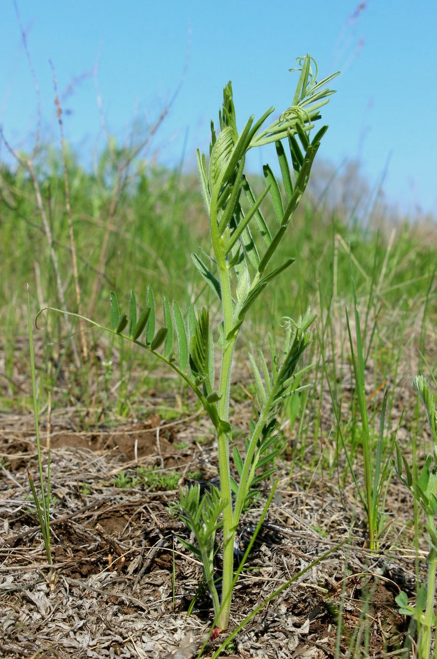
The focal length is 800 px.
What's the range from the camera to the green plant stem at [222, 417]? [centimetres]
34.2
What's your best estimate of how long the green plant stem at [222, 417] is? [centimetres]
18.7
